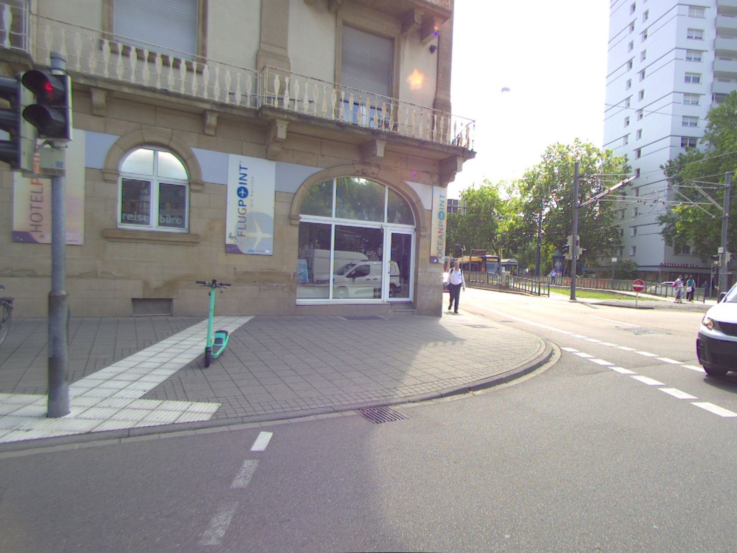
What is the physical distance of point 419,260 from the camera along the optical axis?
43.7 feet

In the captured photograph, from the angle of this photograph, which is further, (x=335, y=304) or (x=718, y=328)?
(x=335, y=304)

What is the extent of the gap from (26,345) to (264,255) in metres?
5.21

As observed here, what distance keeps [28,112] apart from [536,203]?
2921 inches

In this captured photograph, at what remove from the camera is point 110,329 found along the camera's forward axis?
8262 millimetres

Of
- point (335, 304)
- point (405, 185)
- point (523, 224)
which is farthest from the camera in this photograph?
point (523, 224)

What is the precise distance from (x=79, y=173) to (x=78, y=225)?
99 cm

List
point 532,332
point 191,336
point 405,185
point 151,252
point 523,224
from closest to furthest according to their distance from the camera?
point 191,336 → point 151,252 → point 532,332 → point 405,185 → point 523,224

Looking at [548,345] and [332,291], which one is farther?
[332,291]

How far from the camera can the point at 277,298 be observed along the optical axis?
11.4 meters

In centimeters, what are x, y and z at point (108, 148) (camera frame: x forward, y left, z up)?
(963, 529, 253)

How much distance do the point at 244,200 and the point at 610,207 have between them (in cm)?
7350

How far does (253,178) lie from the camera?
11008mm

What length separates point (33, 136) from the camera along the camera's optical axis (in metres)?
4.27

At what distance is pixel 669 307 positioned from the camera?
1959 cm

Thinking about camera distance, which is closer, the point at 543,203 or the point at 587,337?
the point at 587,337

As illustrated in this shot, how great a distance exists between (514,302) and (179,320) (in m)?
16.1

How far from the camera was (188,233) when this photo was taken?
33.8 feet

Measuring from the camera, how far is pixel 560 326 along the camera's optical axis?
1279 centimetres

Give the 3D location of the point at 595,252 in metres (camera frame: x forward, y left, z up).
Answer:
(74.40, -38.33, 3.83)

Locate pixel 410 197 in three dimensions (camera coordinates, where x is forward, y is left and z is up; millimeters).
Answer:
(13122, -1244, 2190)

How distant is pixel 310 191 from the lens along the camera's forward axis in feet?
38.4

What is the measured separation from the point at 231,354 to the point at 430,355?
3186 mm
